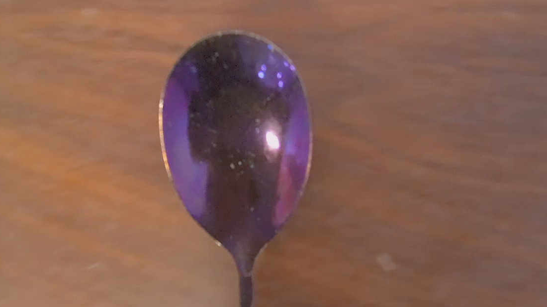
The purple spoon @ (234, 105) measures 3.4cm across.
